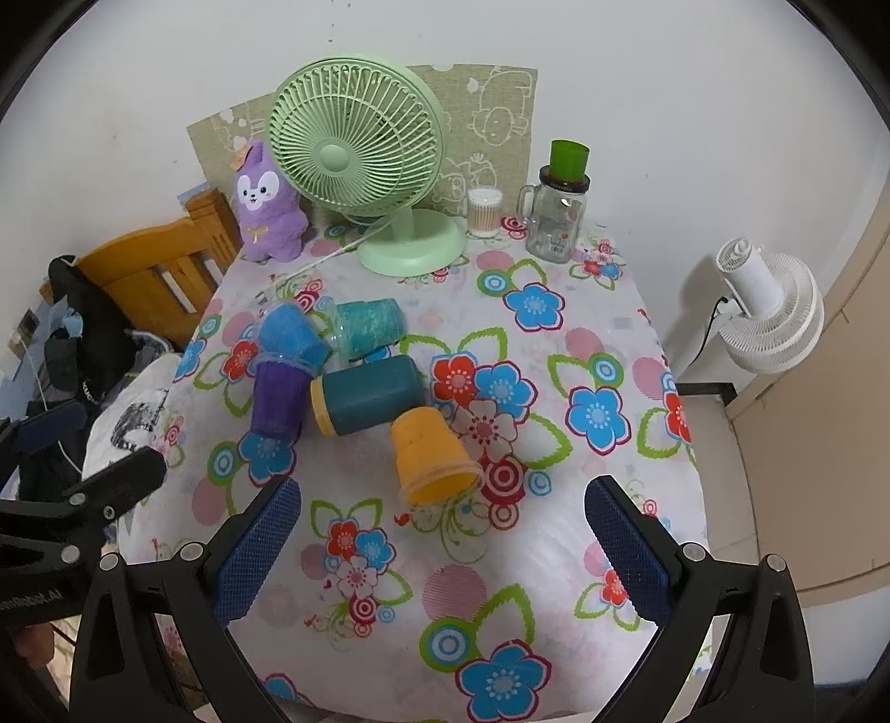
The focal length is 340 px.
Prompt: Turned a quarter turn counterclockwise, would the yellow cup sit above the purple plush toy in the picture?
Response: yes

Prompt: To push the yellow cup away from the purple plush toy, should I put my hand on the left or right side of the yellow cup, as seen from the camera?
Response: left

Prompt: If the screen darkens row by row starting at the top, which of the yellow cup or the green fan goes dark first?
Response: the green fan

